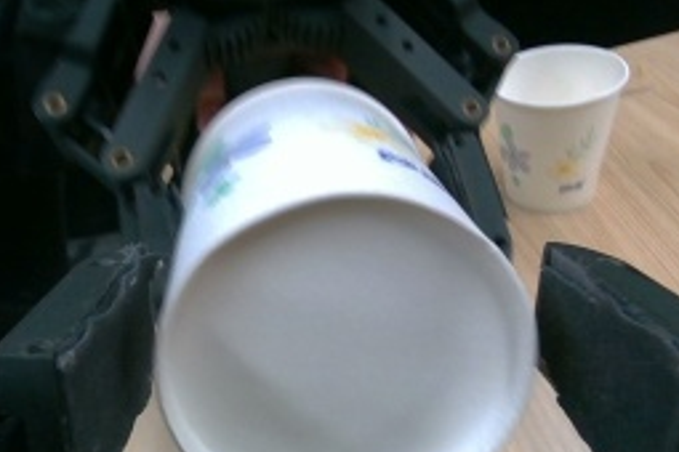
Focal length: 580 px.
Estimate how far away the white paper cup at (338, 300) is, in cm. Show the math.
Physical size ≈ 6.3 cm
Edges: (171, 432), (459, 207)
Size in pixels = sqrt((459 - 171)^2 + (432 - 207)^2) = 365 px
Depth = focal length * physical size / size in pixels = 580 * 6.3 / 365 = 10.0 cm
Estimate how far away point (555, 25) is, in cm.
83.5
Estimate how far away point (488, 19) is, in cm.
15.6
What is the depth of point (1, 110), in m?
0.288
